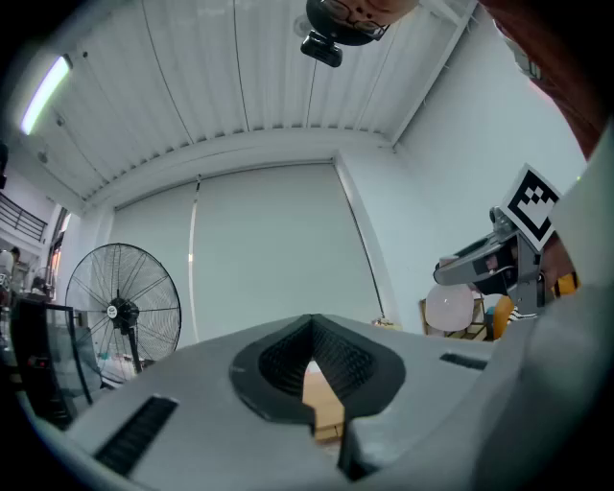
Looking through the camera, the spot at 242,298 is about 115 cm away.
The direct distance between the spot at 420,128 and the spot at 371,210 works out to 152 cm.
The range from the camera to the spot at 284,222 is 145 cm.
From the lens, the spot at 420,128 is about 133 cm away.
